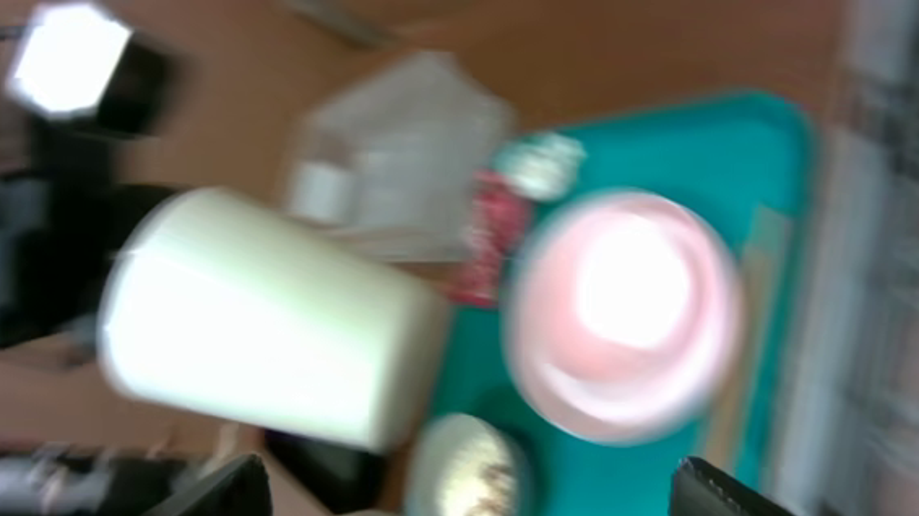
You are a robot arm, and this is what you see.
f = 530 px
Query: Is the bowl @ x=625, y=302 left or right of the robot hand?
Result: right
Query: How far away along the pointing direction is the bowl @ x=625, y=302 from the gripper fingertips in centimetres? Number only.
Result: 29.4
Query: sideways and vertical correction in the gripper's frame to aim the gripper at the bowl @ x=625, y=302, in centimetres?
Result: right: 12.0; down: 10.6
